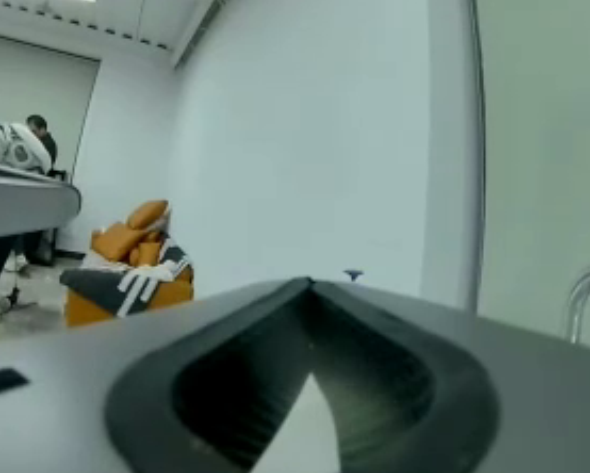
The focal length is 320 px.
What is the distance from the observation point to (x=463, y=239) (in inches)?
24.37

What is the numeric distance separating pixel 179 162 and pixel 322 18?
7.846 feet

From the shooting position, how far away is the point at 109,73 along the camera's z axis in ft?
11.353

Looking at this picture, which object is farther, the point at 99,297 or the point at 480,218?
the point at 99,297

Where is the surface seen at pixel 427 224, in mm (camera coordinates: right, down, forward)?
(234, -12, 556)

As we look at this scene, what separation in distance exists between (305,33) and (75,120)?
3.820 metres

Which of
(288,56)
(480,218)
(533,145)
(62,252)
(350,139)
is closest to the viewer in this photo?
(533,145)

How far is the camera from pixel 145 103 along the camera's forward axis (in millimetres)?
3725

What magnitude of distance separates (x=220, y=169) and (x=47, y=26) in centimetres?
370.0

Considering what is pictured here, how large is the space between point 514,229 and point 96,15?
4379 millimetres

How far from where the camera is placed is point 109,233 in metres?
2.903

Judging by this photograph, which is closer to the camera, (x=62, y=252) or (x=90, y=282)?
(x=90, y=282)

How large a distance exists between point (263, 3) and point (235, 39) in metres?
0.443

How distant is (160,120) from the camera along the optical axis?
383.5cm

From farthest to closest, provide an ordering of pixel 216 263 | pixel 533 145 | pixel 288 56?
pixel 216 263 > pixel 288 56 > pixel 533 145

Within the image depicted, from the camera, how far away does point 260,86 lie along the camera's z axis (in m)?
1.323

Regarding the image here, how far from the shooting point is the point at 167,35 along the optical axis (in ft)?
10.748

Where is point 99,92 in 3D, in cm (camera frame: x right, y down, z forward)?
(-253.4, -164.2, 345.5)

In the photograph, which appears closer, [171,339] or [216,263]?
[171,339]

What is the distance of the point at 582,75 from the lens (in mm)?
403

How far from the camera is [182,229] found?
8.263ft

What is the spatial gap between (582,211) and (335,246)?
0.532 m

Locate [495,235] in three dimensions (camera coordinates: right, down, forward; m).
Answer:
(0.394, 0.019, 0.589)
